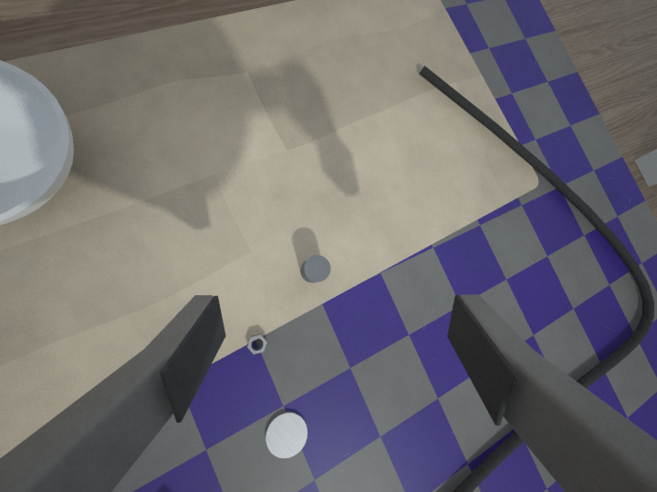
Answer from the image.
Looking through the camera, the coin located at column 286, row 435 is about 15.8 centimetres away.
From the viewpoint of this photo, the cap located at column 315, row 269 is 15.9 centimetres away.
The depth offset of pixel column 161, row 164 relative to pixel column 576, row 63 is -101.9 centimetres.
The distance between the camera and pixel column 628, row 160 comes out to 116.0 centimetres.
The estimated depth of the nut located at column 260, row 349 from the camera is 15.9 centimetres.
